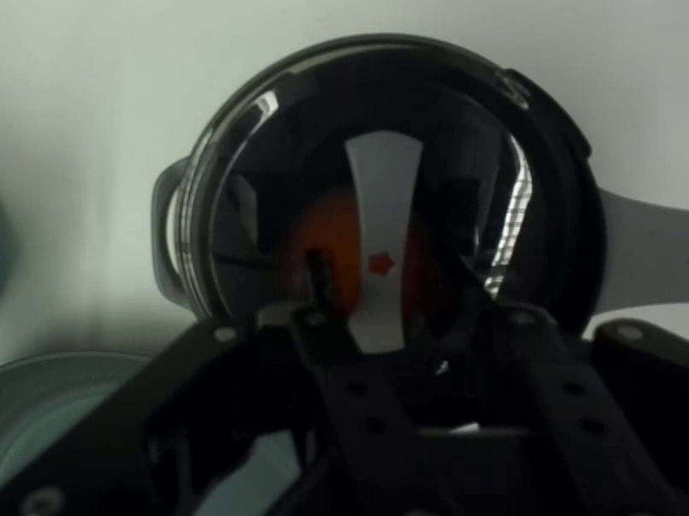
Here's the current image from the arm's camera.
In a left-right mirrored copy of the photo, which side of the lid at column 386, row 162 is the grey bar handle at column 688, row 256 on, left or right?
left
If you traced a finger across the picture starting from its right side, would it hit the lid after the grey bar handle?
yes
